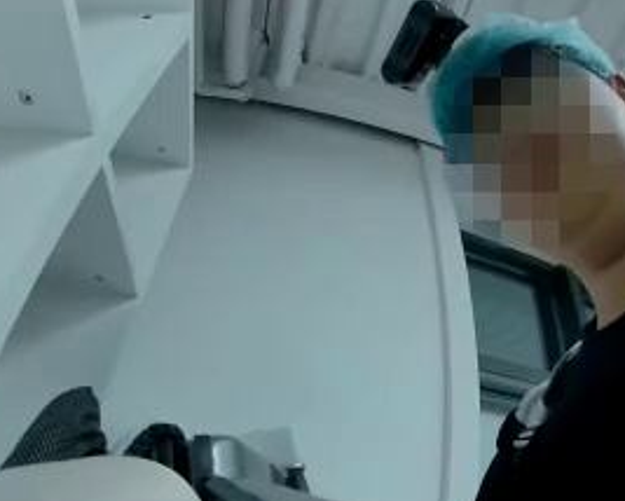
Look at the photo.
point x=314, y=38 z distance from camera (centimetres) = 146.0
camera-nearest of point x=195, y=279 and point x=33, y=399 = point x=33, y=399
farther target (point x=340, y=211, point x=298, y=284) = point x=340, y=211
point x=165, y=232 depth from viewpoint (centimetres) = 57.9
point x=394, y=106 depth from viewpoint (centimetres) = 150.5
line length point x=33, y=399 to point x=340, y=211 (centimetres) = 102.6
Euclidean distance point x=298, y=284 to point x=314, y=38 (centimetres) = 109.6
